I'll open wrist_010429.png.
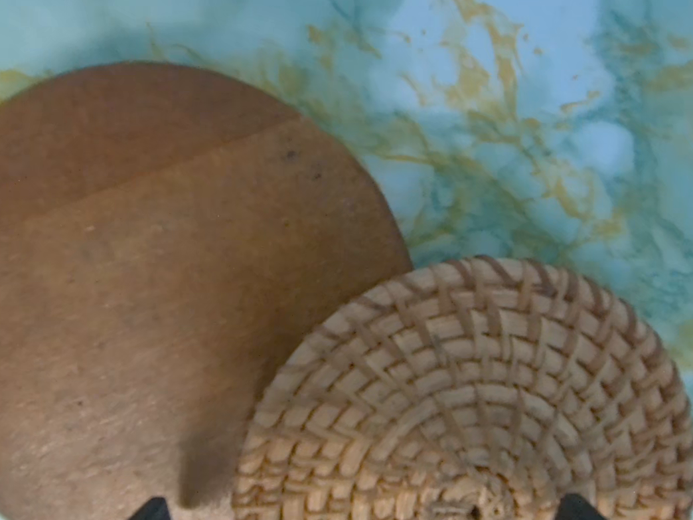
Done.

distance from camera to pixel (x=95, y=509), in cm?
10.4
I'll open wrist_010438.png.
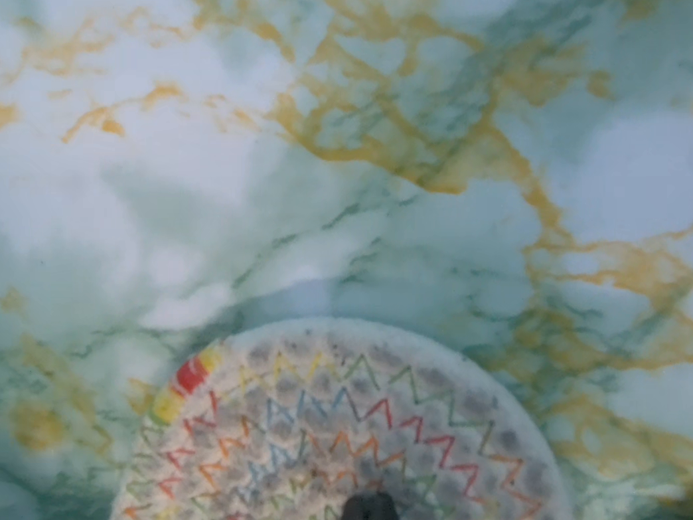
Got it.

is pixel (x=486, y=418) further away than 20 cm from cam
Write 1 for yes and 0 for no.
0
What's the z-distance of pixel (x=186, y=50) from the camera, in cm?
8.9
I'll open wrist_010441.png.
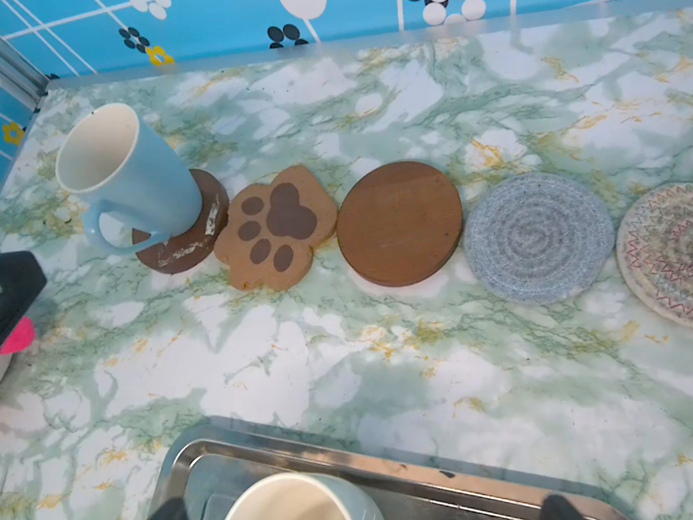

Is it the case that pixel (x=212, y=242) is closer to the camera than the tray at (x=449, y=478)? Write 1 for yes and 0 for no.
0
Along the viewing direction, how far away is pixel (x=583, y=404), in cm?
29.9
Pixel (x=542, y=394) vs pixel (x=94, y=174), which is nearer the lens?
pixel (x=542, y=394)
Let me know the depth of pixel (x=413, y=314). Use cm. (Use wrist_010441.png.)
36.0
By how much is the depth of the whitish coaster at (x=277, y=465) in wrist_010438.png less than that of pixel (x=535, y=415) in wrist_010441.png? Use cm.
20.9
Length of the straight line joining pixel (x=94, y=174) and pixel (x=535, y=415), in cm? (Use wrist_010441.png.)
41.9
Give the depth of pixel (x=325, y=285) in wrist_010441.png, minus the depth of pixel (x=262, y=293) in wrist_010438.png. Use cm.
30.1
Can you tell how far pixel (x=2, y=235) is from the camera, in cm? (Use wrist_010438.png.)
10.3
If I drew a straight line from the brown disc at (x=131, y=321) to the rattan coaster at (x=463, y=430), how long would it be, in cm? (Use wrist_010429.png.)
7.6
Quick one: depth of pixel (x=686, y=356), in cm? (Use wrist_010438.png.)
8.5
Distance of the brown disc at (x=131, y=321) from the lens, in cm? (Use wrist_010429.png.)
9.8
